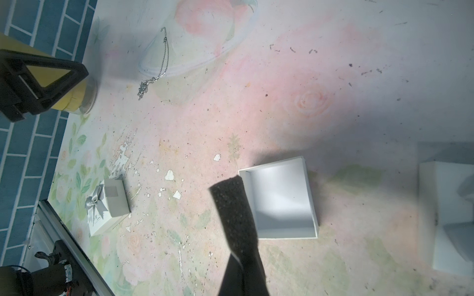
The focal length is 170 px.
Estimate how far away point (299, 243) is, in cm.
18.4
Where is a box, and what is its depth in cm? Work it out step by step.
Pixel: (112, 196)
Edge pixels: (87, 210), (127, 201)
Apparent size = √((127 - 87)² + (210 - 201)²) = 41 px
Actual size ≈ 7.5 cm
Distance = focal length × actual size / apparent size = 170 × 7.5 / 41 = 31.1 cm
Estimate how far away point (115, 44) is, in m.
0.419
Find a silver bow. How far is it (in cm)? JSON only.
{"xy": [94, 202], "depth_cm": 31.2}
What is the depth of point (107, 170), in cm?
37.6
